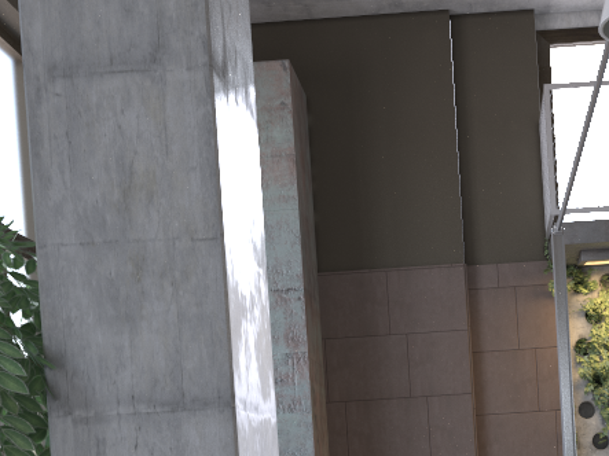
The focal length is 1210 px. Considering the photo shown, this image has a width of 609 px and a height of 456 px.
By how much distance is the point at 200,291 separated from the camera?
2.67 m

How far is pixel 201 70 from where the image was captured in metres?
2.76

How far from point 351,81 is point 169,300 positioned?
7.50m

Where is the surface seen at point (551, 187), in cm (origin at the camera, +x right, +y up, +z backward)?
(178, 30, -887)

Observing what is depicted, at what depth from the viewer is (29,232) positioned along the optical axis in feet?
26.0

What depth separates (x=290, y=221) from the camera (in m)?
9.05

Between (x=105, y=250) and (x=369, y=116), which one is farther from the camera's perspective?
(x=369, y=116)

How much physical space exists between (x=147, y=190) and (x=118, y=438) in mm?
534

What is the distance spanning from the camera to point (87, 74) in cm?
280

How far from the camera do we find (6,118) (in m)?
7.81

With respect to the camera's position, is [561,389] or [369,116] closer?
[561,389]

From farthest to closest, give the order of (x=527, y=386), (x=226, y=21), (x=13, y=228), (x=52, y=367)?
(x=527, y=386)
(x=13, y=228)
(x=226, y=21)
(x=52, y=367)

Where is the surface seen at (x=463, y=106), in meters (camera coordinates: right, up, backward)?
(1.28, 0.95, -10.00)

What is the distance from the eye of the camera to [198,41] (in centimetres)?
278

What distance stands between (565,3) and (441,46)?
103 centimetres

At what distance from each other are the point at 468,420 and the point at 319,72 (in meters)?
2.98

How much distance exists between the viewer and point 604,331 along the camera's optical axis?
9446 millimetres

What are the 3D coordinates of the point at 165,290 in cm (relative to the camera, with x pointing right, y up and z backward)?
(-30, -14, -268)

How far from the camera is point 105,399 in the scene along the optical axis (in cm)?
265

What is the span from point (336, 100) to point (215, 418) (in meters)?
7.56

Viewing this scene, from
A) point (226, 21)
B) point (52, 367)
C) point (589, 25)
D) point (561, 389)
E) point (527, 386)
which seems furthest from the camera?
point (589, 25)

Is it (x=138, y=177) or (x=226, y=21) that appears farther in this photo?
(x=226, y=21)

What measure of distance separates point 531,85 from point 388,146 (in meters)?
1.24
